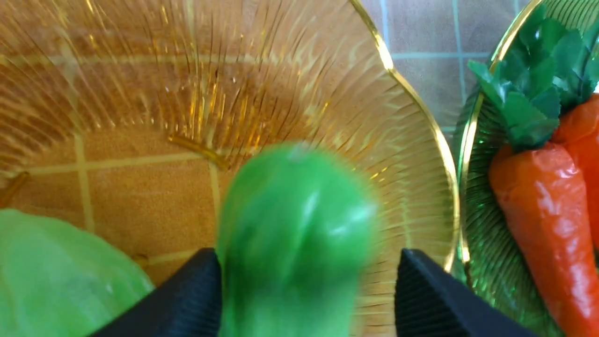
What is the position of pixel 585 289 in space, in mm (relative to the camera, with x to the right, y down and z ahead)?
(156, 64, 234)

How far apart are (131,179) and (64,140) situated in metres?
0.027

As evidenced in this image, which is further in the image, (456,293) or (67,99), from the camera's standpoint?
(67,99)

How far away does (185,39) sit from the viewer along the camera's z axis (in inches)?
6.17

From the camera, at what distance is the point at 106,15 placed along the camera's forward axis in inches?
5.56

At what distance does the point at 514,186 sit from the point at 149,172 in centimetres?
17.6

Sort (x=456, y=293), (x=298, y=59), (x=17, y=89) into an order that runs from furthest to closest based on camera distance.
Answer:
(x=298, y=59), (x=17, y=89), (x=456, y=293)

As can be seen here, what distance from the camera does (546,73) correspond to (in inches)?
8.44

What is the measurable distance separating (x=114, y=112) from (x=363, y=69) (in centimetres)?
9.9

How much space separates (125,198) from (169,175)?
1.9 cm

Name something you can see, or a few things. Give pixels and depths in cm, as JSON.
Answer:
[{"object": "cucumber", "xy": [295, 234], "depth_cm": 12.0}]

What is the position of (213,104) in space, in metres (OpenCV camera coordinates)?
(-0.036, -0.029, 0.174)

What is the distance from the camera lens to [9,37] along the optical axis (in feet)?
0.441

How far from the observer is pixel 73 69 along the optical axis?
0.489ft

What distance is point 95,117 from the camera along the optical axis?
0.158m

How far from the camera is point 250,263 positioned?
122mm

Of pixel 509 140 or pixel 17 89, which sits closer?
pixel 17 89

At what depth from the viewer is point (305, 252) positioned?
0.120m
